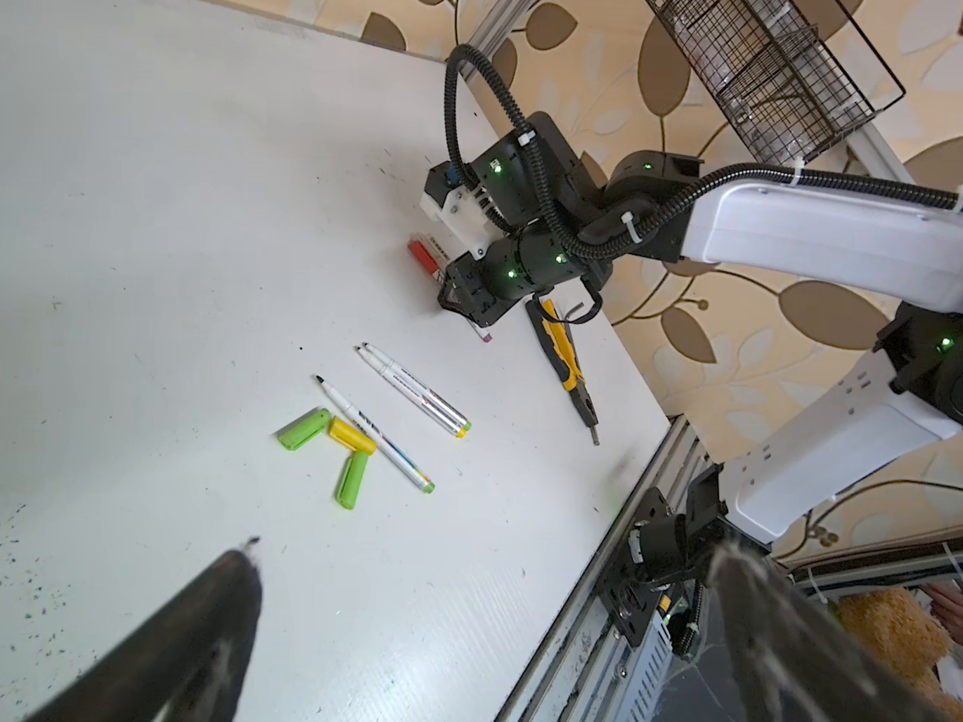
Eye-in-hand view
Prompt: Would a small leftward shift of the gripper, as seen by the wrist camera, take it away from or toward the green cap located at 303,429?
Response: Toward

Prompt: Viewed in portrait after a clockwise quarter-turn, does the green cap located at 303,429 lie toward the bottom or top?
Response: Top

